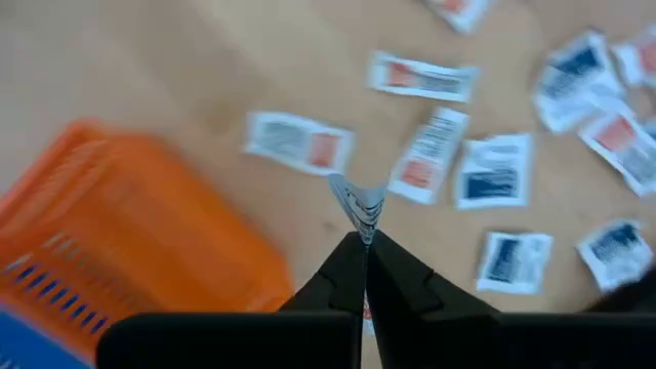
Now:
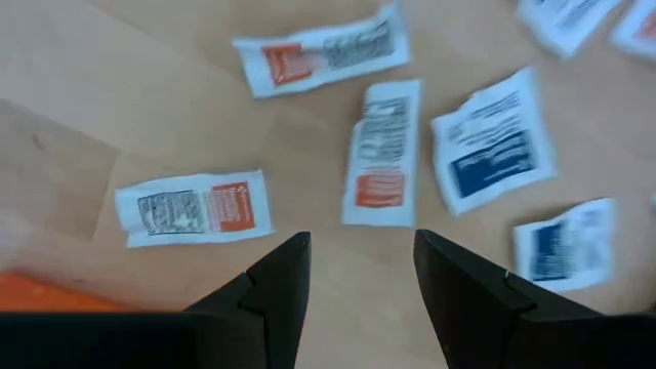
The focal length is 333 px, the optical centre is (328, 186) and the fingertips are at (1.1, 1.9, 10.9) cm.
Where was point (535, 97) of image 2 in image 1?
[528, 153]
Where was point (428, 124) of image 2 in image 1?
[463, 143]
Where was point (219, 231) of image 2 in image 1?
[308, 163]
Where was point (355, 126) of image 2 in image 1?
[418, 127]
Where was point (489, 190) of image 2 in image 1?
[483, 200]
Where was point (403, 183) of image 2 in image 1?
[434, 175]
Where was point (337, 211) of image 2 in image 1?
[386, 179]
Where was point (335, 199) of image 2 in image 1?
[388, 170]
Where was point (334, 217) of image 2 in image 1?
[383, 182]
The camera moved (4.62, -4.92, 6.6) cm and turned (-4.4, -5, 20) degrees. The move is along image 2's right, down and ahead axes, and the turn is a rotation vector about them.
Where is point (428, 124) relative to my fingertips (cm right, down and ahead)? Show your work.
In image 1: (463, 143)
Lens distortion: small
With the camera's turn undone = (463, 143) rotated by (4.4, 5, -20) degrees = (471, 63)
Parallax in y = 63 − 124 = -61 px
Pixels from centre = 63 − 186 = -123 px
Depth = (focal length × move down − pixels from centre × move ahead) ÷ parallax = (333 × (-4.92) − (-123) × 6.6) ÷ (-61) = (-1638.36 − (-811.8)) ÷ (-61) = -826.56 ÷ (-61) = 13.6 cm
Right of the camera = (x − centre x) × depth ÷ focal length = (428 − 328) × 13.6 ÷ 333 = 4.1 cm
Down from the camera = (y − centre y) × depth ÷ focal length = (124 − 186) × 13.6 ÷ 333 = -2.5 cm
From the fingertips = (right, down, depth) − fingertips = (4.1, -2.5, 13.6) − (1.1, 1.9, 10.9) = (3.0, -4.4, 2.7) cm
If I closed now, would that point be between the fingertips? no
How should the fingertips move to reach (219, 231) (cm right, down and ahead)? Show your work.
In image 1: (308, 163)
Lens distortion: small
With the camera's turn undone = (308, 163) rotated by (4.4, 5, -20) degrees = (325, 141)
Parallax in x = 325 − 219 = 106 px
Pixels from centre = 325 − 328 = -3 px
Depth = (focal length × move right − pixels from centre × move ahead) ÷ parallax = (333 × 4.62 − (-3) × 6.6) ÷ 106 = (1538.46 − (-19.8)) ÷ 106 = 1558.26 ÷ 106 = 14.7 cm
Right of the camera = (x − centre x) × depth ÷ focal length = (219 − 328) × 14.7 ÷ 333 = -4.8 cm
Down from the camera = (y − centre y) × depth ÷ focal length = (231 − 186) × 14.7 ÷ 333 = 2.0 cm
From the fingertips = (right, down, depth) − fingertips = (-4.8, 2.0, 14.7) − (1.1, 1.9, 10.9) = (-5.9, 0.1, 3.8) cm
If I closed now, would that point be between the fingertips? no
